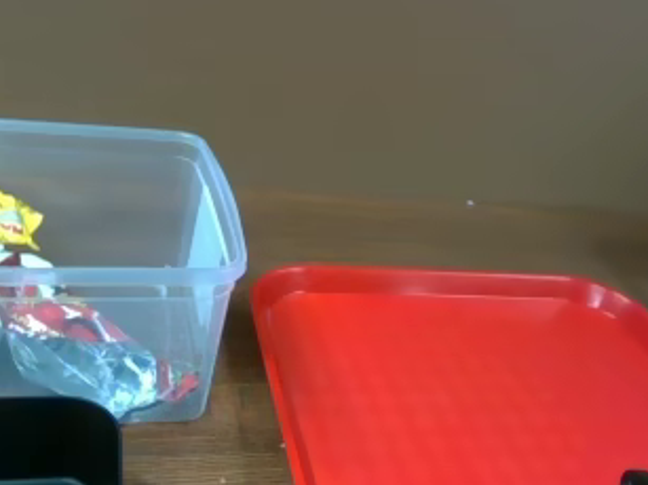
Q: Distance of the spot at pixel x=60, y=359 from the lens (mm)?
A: 299 mm
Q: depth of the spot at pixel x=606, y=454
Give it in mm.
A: 386 mm
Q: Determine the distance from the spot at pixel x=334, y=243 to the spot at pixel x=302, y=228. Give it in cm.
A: 3.2 cm
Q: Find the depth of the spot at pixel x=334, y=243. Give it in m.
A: 0.566 m
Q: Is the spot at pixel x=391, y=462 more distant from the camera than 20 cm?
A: yes
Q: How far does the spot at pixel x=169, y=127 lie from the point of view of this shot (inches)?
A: 23.2 in
